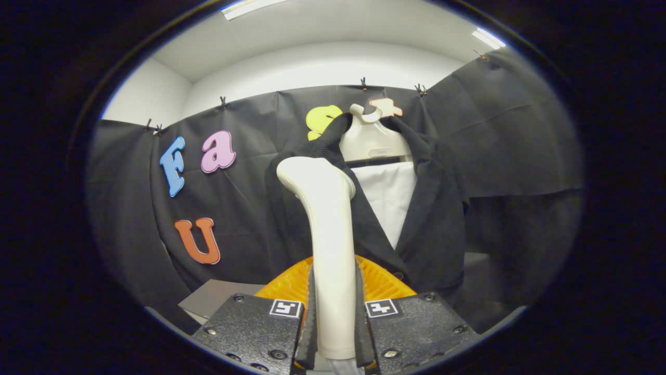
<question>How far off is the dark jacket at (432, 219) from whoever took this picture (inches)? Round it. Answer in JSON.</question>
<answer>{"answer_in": 10}</answer>
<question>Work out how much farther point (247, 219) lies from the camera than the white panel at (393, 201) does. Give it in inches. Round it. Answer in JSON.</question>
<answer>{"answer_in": 15}</answer>
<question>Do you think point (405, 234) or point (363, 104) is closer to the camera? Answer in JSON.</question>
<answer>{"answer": "point (405, 234)"}</answer>
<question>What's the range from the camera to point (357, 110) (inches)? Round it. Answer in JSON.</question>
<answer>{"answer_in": 12}</answer>
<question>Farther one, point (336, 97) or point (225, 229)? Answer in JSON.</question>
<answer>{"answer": "point (336, 97)"}</answer>
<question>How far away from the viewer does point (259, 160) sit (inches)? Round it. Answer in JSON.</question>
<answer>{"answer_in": 26}</answer>
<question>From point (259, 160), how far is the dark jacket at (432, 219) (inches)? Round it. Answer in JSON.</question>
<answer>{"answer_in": 27}</answer>
